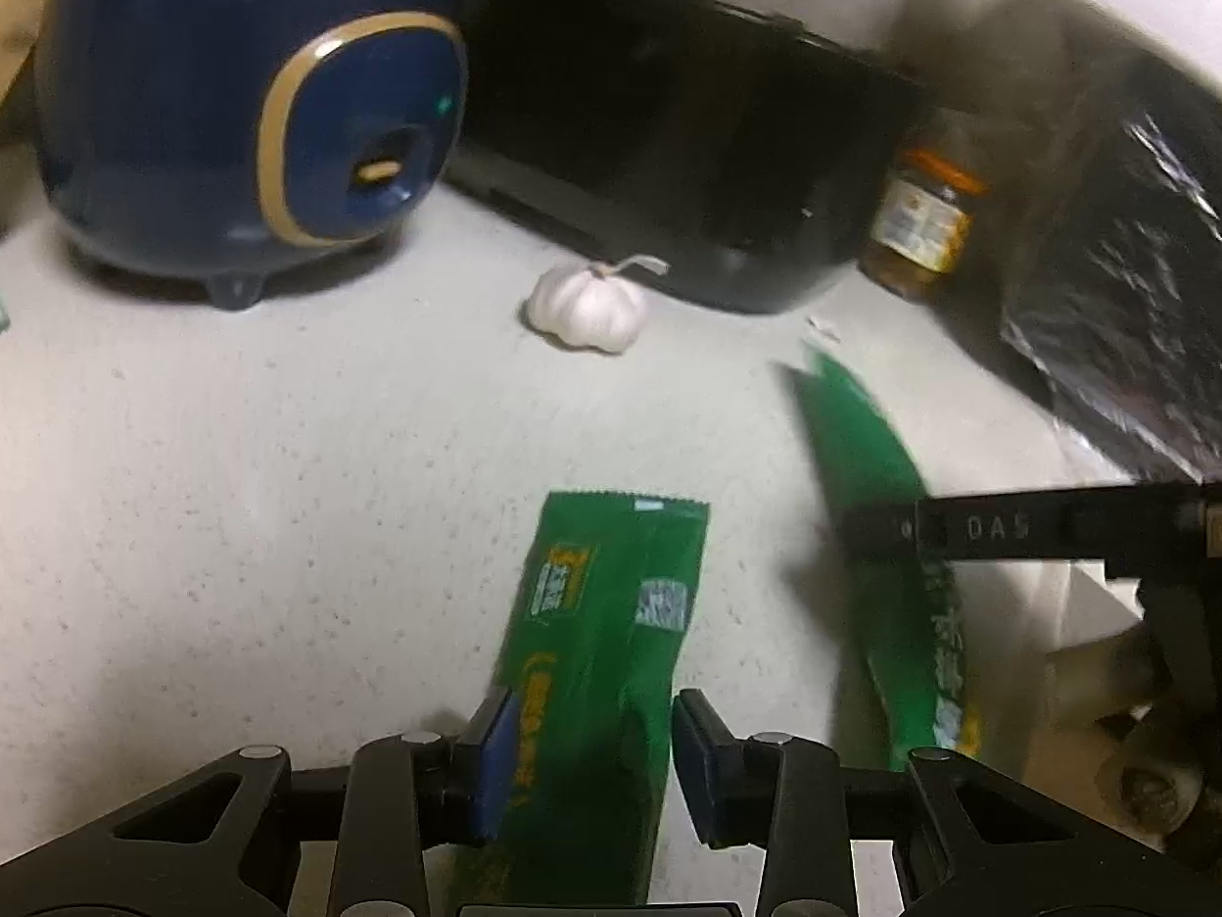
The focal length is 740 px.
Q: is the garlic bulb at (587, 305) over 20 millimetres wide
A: yes
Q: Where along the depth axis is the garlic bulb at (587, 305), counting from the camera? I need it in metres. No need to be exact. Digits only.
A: 0.32
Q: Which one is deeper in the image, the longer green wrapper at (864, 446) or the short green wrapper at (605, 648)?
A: longer green wrapper
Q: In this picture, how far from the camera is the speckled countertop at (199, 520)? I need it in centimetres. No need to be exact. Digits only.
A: 21
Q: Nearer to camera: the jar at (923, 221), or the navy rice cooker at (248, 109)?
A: navy rice cooker
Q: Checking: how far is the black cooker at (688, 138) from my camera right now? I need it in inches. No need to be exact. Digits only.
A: 13
